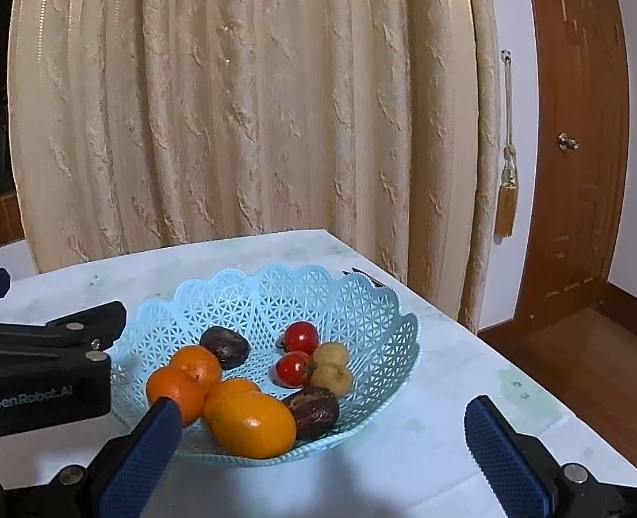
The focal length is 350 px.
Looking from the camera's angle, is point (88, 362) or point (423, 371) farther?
point (423, 371)

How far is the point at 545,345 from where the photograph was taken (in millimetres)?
1467

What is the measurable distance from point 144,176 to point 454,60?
0.800 m

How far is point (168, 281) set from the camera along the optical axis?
444mm

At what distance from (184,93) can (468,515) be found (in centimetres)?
83.9

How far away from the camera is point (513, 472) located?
0.067 meters

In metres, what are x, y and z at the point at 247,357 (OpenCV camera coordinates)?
(-0.056, 0.077, 0.268)

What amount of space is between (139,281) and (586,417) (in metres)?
1.553

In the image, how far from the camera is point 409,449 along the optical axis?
0.187 m

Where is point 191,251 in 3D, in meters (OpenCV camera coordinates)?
(-0.195, -0.015, 0.519)

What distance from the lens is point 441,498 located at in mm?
150

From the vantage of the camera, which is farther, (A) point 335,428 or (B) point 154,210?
(B) point 154,210

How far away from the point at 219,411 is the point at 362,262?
347 millimetres

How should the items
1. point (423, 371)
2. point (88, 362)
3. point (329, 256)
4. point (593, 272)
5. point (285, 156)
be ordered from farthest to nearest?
point (593, 272)
point (285, 156)
point (329, 256)
point (423, 371)
point (88, 362)

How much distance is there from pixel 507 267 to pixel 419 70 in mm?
867

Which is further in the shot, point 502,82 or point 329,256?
point 502,82

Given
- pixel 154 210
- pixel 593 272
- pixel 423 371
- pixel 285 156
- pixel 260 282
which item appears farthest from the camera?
pixel 593 272

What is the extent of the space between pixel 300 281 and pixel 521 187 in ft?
3.934

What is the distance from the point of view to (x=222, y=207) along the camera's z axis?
30.70 inches

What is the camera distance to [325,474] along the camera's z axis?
17.4 centimetres

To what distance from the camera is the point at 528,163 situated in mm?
1151

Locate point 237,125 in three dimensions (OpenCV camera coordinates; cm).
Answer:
(-16.1, -27.1, 66.2)

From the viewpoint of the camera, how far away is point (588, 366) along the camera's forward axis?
4.192ft
